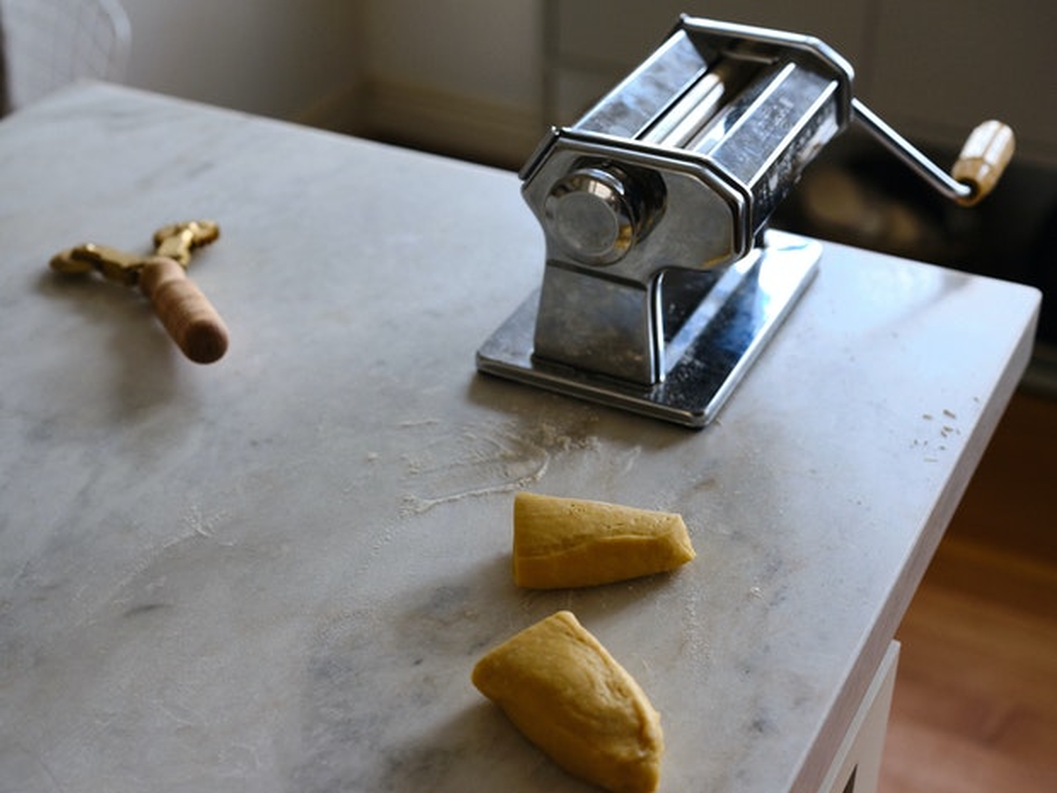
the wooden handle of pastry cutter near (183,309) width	2.7 centimetres
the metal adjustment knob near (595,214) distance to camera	100.0 centimetres
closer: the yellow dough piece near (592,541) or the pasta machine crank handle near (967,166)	The yellow dough piece
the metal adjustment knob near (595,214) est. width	4.8 centimetres
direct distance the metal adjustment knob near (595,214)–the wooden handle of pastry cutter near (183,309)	23.1 centimetres
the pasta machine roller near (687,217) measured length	22.8 centimetres
